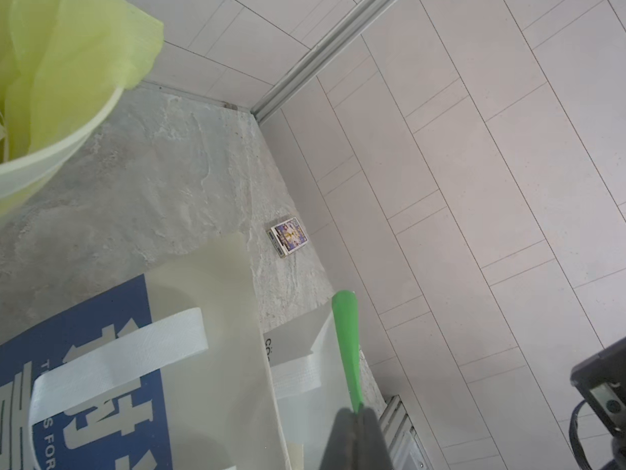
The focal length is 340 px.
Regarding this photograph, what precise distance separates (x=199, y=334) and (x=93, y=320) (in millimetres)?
94

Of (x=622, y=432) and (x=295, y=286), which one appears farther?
(x=295, y=286)

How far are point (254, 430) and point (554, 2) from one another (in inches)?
27.97

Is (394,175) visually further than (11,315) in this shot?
Yes

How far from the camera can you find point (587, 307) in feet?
1.787

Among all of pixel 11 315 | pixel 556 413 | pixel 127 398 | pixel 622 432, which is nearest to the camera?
pixel 622 432

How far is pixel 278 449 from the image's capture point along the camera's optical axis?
19.4cm

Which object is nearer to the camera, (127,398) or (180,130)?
(127,398)

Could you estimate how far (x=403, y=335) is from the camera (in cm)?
74.4

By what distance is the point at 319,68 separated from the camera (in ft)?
2.494

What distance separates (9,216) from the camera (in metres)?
0.162

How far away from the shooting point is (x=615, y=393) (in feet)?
0.487

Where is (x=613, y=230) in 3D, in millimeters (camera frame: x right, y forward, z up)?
(507, 509, 6)

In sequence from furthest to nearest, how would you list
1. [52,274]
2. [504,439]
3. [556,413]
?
[504,439] → [556,413] → [52,274]

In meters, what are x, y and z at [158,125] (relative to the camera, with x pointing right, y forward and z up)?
(-0.249, 0.591, 0.170)

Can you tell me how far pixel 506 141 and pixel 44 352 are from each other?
673 millimetres

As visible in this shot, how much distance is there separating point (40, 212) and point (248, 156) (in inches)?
15.01

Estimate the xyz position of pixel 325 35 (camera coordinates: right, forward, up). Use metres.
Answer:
(0.028, 0.700, 0.391)

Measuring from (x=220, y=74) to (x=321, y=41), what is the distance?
8.64 inches

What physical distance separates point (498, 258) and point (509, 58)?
34.4 cm

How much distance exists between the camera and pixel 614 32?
473mm

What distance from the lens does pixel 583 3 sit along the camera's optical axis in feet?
1.602

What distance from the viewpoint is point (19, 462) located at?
0.857ft
